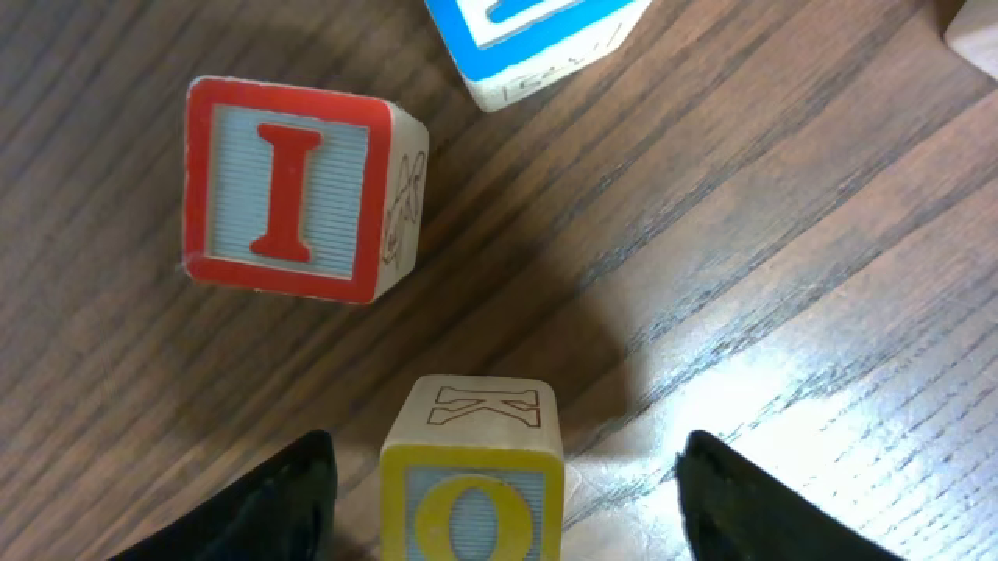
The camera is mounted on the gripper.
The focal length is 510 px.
Give the distance from the end effector fingertips to the paler cube at pixel column 521, row 41.
72mm
